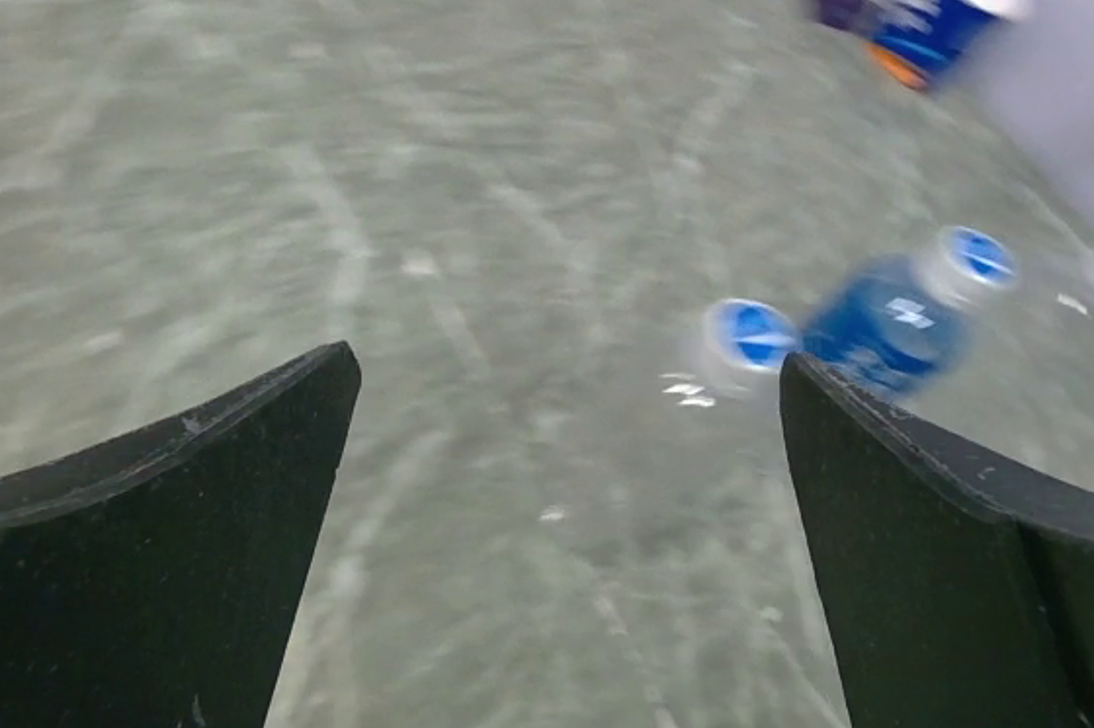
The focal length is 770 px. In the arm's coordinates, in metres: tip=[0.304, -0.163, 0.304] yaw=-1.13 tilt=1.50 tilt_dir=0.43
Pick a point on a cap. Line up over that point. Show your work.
Cap: pixel (967, 264)
Where the gripper would land: (415, 638)
Gap right in the image ≈ 0.195 m
Gap up in the image ≈ 0.126 m
Image right, in the arm's axes = (cos(yaw), sin(yaw)) = (cos(-1.13), sin(-1.13)) = (0.427, -0.904)
Image up, in the arm's axes = (-sin(yaw), cos(yaw)) = (0.904, 0.427)
Move = gap right × image right + gap up × image up = 0.195 × (0.427, -0.904) + 0.126 × (0.904, 0.427) = (0.197, -0.122) m
New position = tip + move = (0.304, -0.163) + (0.197, -0.122) = (0.501, -0.285) m
Length of the move = √(0.197² + (-0.122)²) = 0.232 m
Lined up before the move (within 0.02 m)? 0.232 ≥ 0.02, so no
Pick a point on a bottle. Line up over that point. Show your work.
Bottle: pixel (897, 326)
Where the gripper would land: (415, 638)
Gap right in the image ≈ 0.185 m
Gap up in the image ≈ 0.116 m
Image right, in the arm's axes = (cos(yaw), sin(yaw)) = (cos(-1.13), sin(-1.13)) = (0.427, -0.904)
Image up, in the arm's axes = (-sin(yaw), cos(yaw)) = (0.904, 0.427)
Move = gap right × image right + gap up × image up = 0.185 × (0.427, -0.904) + 0.116 × (0.904, 0.427) = (0.184, -0.118) m
New position = tip + move = (0.304, -0.163) + (0.184, -0.118) = (0.488, -0.281) m
Length of the move = √(0.184² + (-0.118)²) = 0.219 m
Lined up before the move (within 0.02 m)? 0.219 ≥ 0.02, so no
